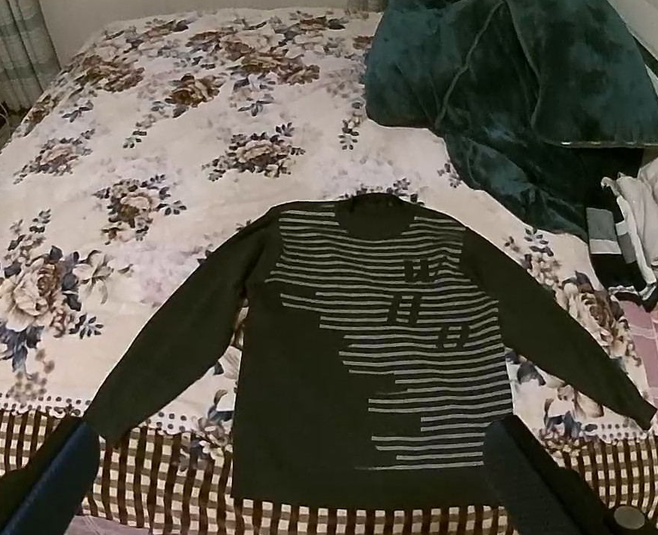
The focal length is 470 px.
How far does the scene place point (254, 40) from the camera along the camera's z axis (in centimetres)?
133.8

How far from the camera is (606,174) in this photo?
0.951m

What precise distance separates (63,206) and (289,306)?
0.581 m

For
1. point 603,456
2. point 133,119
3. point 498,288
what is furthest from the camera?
point 133,119

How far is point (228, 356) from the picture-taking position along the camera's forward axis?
28.64 inches

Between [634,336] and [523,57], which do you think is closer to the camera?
[634,336]

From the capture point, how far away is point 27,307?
752 millimetres

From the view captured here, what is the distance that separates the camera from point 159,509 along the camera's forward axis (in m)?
0.574

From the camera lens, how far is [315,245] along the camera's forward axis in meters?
0.865

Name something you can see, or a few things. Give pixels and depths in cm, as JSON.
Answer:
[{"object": "dark sweater", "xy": [363, 343], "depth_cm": 74.1}, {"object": "floral-covered bed", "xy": [137, 192], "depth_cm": 94.1}, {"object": "teal blanket", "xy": [514, 101], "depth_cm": 99.9}]

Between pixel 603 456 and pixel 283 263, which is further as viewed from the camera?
pixel 283 263

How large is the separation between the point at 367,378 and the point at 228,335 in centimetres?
23.8

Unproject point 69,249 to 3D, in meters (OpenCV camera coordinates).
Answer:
(-0.529, -0.039, 0.839)

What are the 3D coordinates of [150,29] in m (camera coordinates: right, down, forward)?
(-0.631, -0.875, 1.431)

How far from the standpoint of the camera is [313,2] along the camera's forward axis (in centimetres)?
165.2

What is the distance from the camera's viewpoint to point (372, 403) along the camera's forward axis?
0.677 metres

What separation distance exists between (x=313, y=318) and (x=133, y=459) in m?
0.370

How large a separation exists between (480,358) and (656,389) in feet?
1.279
